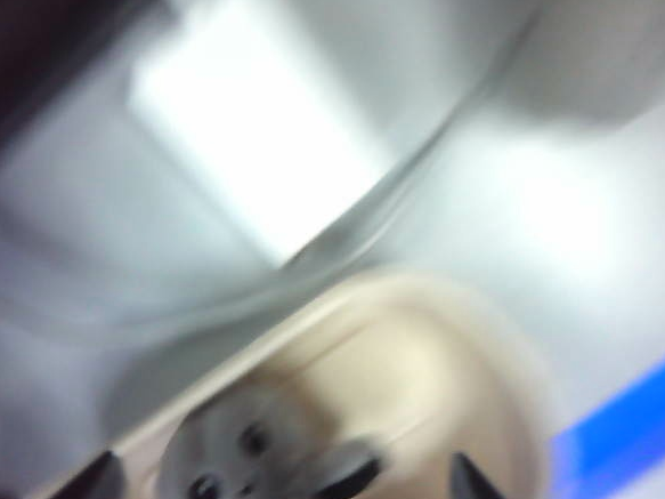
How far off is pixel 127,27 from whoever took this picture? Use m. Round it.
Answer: 0.16 m
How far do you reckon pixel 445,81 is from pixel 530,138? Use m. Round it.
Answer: 0.04 m
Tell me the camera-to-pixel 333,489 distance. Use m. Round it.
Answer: 0.17 m
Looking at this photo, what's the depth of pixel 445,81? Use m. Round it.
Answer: 0.18 m
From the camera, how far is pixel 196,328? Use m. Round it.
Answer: 0.20 m
